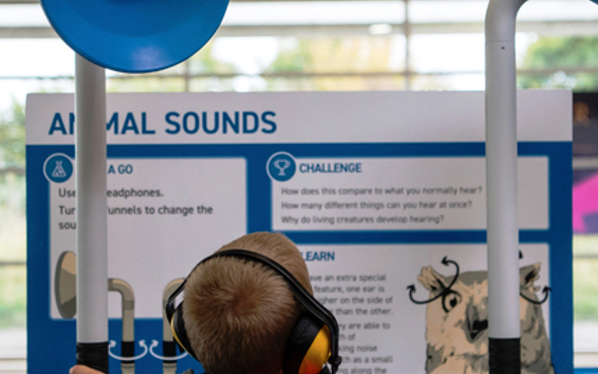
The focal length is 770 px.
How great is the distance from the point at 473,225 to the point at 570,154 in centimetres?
27

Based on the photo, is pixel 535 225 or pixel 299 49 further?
pixel 299 49

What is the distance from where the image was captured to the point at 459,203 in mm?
1756

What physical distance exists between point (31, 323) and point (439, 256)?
0.95m

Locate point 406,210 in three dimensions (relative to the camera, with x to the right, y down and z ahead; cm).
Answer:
(24, 5, 175)

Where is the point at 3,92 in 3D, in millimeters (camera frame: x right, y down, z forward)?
(-2793, -889, 7152)

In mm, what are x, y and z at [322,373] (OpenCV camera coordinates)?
(36, 287, 1170)

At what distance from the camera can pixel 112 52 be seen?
3.69 ft

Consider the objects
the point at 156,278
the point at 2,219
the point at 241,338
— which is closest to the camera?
the point at 241,338

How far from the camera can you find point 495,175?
139 centimetres

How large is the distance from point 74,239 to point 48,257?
73 mm

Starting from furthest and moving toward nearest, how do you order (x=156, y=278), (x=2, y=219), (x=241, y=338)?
(x=2, y=219), (x=156, y=278), (x=241, y=338)

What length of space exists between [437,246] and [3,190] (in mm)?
6293

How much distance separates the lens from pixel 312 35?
24.3 feet

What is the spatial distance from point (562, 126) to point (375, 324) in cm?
62

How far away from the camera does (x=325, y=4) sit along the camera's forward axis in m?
7.44

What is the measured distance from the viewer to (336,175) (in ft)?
5.75

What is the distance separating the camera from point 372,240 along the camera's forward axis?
5.74ft

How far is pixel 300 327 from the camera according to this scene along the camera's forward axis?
1056mm

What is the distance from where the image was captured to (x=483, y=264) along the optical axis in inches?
69.3

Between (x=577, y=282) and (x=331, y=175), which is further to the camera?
(x=577, y=282)

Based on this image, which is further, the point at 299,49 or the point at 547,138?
the point at 299,49

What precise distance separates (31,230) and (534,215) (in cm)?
115
